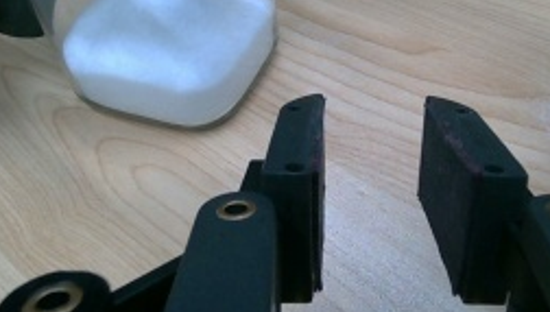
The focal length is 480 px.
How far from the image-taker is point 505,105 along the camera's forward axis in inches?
7.15

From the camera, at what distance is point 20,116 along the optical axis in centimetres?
20.3

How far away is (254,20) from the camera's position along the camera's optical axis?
192 mm

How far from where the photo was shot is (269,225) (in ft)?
0.23

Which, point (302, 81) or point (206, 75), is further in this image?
point (302, 81)

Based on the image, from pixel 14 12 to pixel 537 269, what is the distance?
198 mm

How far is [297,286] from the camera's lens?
0.267 ft

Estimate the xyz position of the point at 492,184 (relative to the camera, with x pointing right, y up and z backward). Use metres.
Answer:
(0.034, -0.005, -0.071)

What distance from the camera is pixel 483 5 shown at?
0.23 metres

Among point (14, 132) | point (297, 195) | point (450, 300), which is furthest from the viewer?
point (14, 132)

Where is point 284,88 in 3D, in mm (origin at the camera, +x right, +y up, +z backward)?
(5, 29, -200)

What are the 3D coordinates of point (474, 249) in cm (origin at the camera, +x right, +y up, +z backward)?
(3.3, -1.5, -7.6)

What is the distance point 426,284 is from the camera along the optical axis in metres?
0.14

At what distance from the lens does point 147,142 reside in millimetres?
187

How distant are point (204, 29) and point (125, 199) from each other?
0.07m

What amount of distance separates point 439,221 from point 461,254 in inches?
0.48

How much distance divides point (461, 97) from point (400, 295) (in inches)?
3.61

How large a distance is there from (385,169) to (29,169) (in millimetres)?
128

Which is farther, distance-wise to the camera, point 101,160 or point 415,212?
point 101,160

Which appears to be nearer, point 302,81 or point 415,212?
point 415,212

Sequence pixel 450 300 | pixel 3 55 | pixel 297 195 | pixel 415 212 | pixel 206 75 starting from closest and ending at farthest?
pixel 297 195, pixel 450 300, pixel 415 212, pixel 206 75, pixel 3 55

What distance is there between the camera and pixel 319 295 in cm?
13.9

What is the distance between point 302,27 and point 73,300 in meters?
0.19
